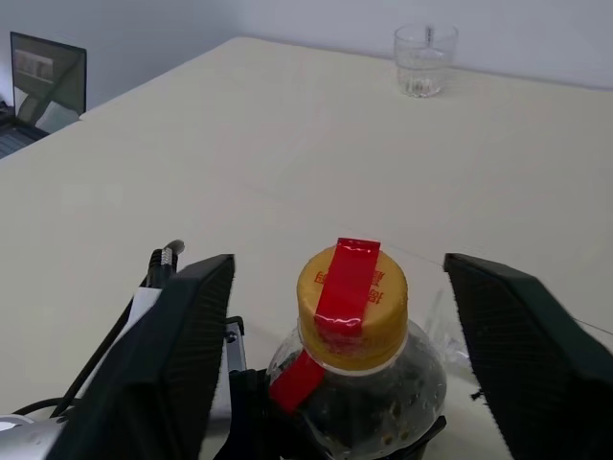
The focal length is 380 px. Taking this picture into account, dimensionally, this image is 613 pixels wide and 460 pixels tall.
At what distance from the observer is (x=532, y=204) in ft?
1.188

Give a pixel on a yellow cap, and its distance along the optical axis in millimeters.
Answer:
[386,313], 90 millimeters

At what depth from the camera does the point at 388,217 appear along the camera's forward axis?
1.209ft

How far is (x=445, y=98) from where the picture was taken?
51.3 cm

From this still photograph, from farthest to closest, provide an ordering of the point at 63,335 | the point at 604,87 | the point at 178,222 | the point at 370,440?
the point at 604,87, the point at 178,222, the point at 63,335, the point at 370,440

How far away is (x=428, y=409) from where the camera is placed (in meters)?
0.122

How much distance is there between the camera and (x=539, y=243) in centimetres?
32.8

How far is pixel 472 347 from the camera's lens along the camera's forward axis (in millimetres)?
87

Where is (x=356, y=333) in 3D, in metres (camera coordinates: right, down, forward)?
(0.013, 0.025, 0.089)

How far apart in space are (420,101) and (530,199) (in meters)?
0.215

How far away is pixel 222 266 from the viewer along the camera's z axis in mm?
91

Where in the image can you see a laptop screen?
(48, 72)

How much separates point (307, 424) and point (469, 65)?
593mm

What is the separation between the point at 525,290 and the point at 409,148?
394 mm

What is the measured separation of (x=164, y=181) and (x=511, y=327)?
16.63 inches

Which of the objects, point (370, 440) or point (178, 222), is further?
point (178, 222)

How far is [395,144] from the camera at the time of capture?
45.2cm

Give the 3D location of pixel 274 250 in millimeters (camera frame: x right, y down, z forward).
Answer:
(-23, 20, 350)

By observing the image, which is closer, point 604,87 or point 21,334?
point 21,334
